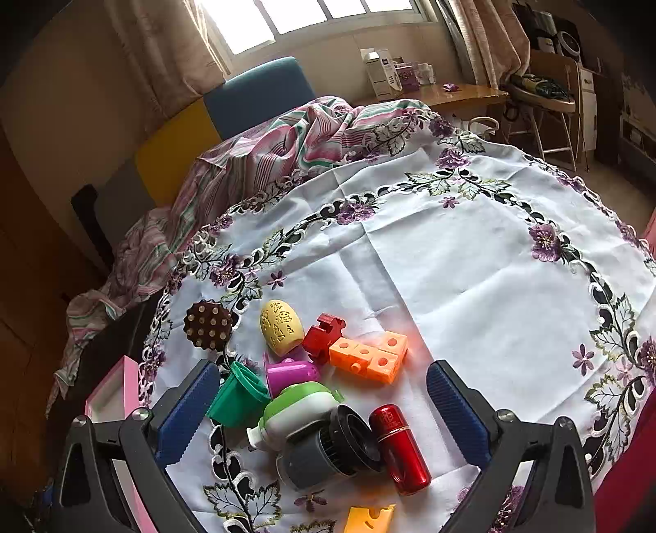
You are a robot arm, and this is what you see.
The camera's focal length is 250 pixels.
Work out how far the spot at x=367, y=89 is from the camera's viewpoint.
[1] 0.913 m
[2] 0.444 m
1

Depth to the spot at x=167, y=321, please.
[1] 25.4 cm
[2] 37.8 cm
2

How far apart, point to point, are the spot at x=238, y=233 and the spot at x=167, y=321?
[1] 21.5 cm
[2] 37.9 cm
1

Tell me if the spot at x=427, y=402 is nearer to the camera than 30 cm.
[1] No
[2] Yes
2

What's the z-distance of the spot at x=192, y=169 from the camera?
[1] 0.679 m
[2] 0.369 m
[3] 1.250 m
1

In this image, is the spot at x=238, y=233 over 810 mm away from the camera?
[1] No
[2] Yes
1

